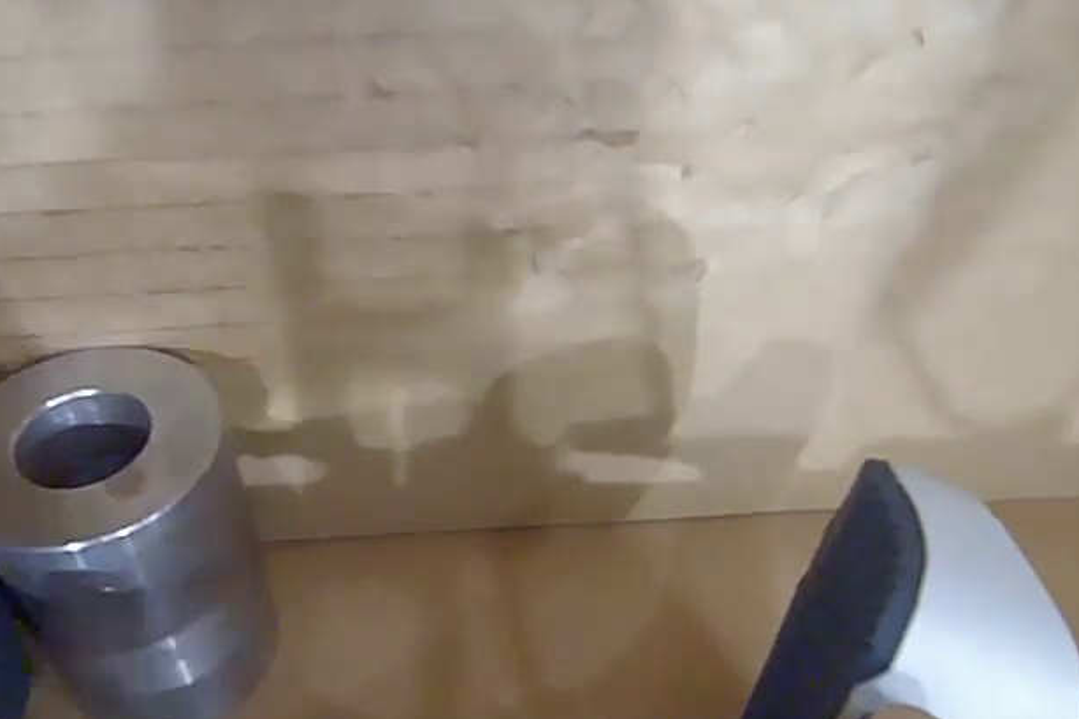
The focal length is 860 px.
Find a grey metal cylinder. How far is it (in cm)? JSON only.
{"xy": [139, 566], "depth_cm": 11.7}
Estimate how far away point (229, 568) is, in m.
0.135
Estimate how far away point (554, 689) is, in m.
0.154
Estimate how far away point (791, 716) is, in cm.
9.4
